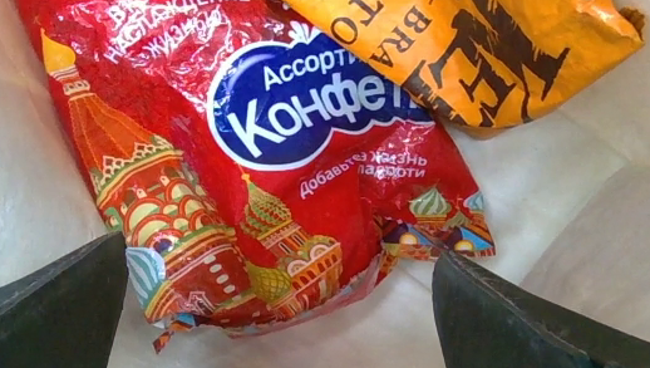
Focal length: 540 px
the surface at x=405, y=5 distance from viewpoint: 9.4 in
nearer to lens (the surface at x=434, y=178 / the surface at x=161, y=221): the surface at x=161, y=221
depth reading for the surface at x=195, y=114: 9.0 in
the surface at x=469, y=361–the surface at x=405, y=5 distance: 6.5 in
farther from lens, the surface at x=62, y=73 or the surface at x=469, y=361: the surface at x=62, y=73
